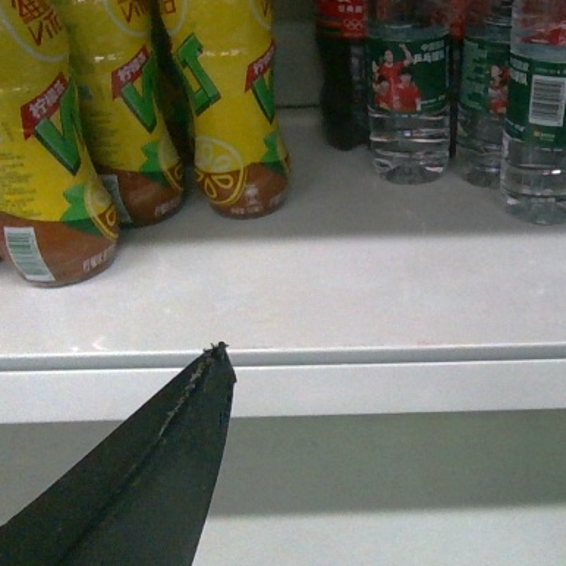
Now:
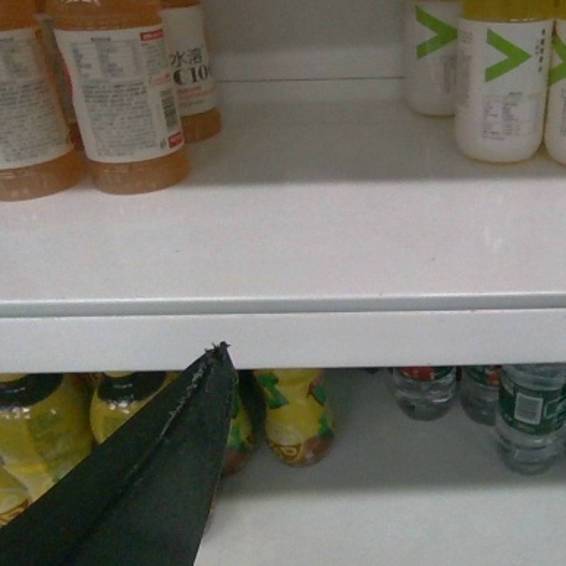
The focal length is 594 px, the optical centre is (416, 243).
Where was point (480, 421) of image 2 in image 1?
[480, 184]
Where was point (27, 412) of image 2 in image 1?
out of view
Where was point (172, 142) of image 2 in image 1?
out of view
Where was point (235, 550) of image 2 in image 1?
[140, 287]
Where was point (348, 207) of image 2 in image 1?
out of view
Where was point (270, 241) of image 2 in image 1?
out of view
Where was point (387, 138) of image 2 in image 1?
out of view
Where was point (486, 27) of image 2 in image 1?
out of view
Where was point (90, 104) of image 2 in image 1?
out of view
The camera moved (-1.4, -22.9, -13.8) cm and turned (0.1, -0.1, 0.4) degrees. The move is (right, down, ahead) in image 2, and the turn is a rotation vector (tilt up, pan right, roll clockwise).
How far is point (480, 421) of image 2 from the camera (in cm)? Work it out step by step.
Match in image 1: (480, 184)
Lens distortion: small
With the camera's turn undone = (480, 184) rotated by (-0.1, 0.1, -0.4) degrees = (481, 185)
Parallax in y = 185 - 421 = -236 px
Pixels from centre = 185 - 243 = -58 px
Depth = (focal length * move down - pixels from centre * move ahead) / parallax = (594 * (-22.9) - (-58) * (-13.8)) / (-236) = (-13602.6 - 800.4) / (-236) = -14403 / (-236) = 61.0 cm
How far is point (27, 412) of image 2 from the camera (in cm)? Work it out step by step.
Match in image 1: out of view, so can't triangulate
Depth: about 40.7 cm
